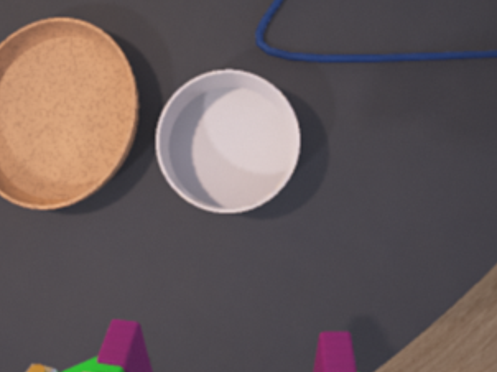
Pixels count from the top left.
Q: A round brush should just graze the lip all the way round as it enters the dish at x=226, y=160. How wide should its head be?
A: ~0.074 meters.
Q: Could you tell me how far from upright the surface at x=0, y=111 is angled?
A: ~90 deg.
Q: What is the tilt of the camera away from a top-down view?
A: ~2 deg.
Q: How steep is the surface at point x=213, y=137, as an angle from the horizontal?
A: ~0 deg.
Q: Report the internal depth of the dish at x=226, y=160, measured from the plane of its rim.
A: ~0.029 meters.
